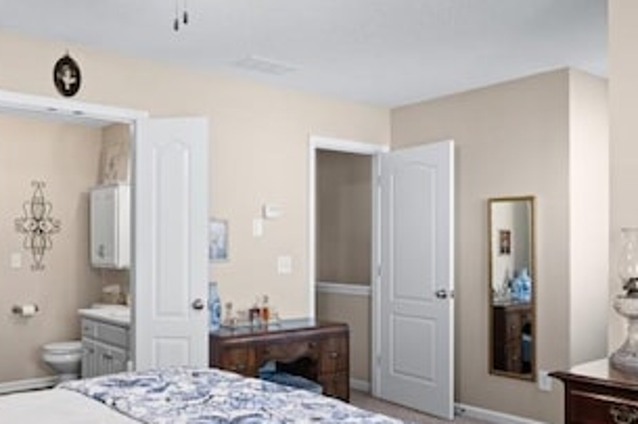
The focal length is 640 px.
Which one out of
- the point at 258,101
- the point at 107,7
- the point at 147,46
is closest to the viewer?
the point at 107,7

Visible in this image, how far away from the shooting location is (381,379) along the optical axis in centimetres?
546

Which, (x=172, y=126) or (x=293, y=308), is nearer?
(x=172, y=126)

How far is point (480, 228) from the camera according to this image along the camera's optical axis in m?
5.01

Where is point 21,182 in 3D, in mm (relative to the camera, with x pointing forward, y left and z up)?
(5471, 2642, 259)

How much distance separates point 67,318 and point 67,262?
0.52 metres

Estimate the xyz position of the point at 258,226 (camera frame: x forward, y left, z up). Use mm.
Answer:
(4761, 467, -117)

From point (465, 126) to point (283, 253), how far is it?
5.62 ft

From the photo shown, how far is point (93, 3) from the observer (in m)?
3.20

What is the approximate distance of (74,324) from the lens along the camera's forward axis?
18.6 ft

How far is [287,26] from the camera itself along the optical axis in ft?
11.9

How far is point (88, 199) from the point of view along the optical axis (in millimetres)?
5782

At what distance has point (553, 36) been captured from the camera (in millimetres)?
3903

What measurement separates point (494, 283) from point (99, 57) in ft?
10.4

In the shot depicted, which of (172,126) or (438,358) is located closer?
(172,126)

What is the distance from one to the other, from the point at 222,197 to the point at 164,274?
0.87 meters

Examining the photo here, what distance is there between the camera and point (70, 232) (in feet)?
18.7

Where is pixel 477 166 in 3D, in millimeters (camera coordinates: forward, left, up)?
(5037, -1176, 329)

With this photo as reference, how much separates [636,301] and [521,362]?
2263mm

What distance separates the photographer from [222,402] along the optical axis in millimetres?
2019

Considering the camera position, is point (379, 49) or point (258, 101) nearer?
point (379, 49)

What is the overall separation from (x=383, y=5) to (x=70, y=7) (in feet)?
5.20

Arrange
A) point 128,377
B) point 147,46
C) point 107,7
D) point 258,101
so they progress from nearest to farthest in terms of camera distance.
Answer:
point 128,377
point 107,7
point 147,46
point 258,101
